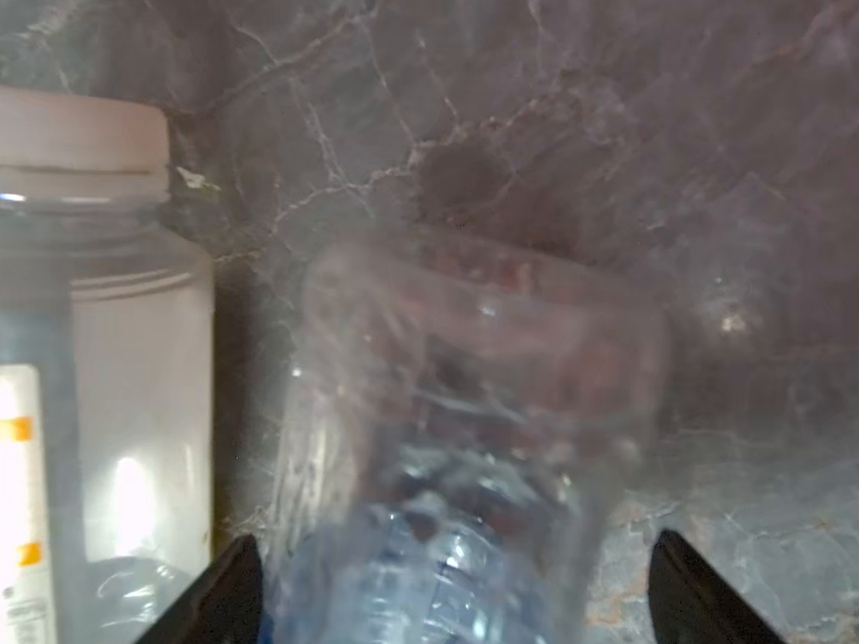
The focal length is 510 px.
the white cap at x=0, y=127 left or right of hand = left
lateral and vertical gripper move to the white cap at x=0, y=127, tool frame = left 74 millimetres, then up 69 millimetres
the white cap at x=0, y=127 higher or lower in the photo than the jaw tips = higher
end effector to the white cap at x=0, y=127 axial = 25 millimetres
